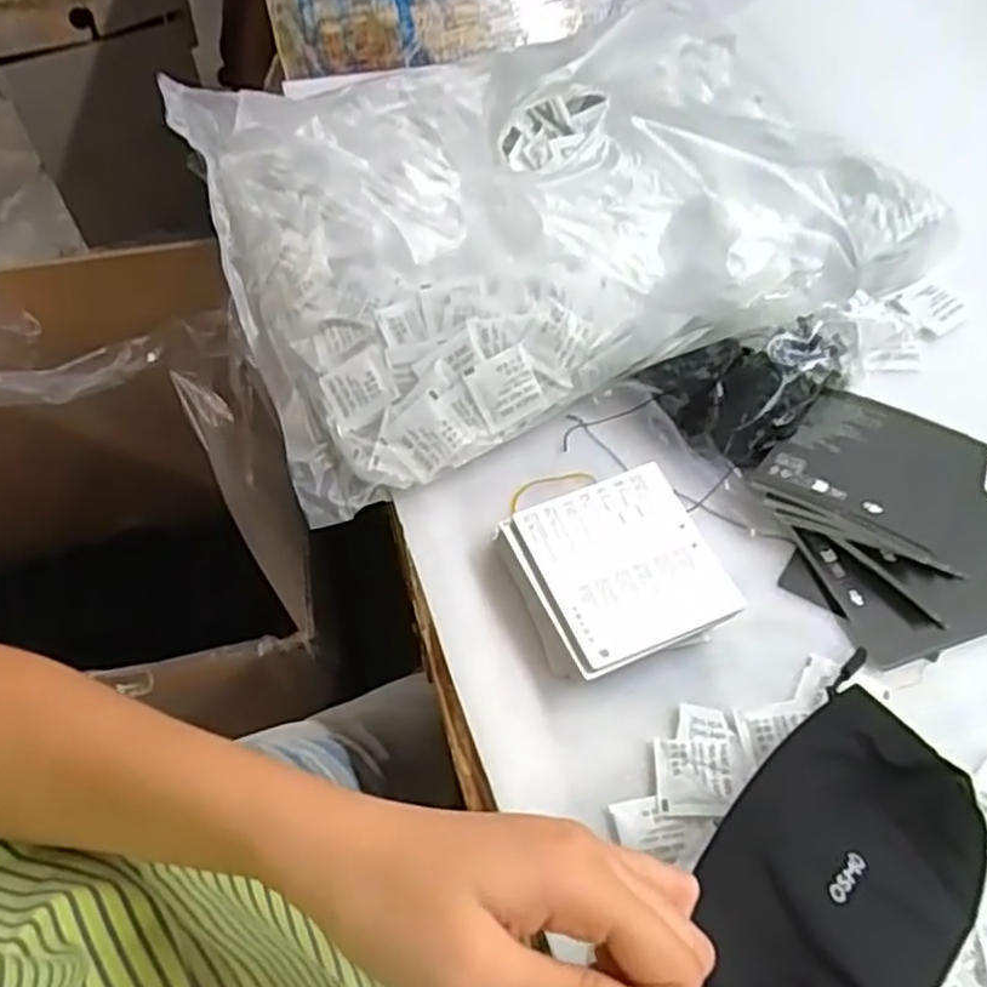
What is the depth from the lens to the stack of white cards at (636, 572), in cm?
45.5
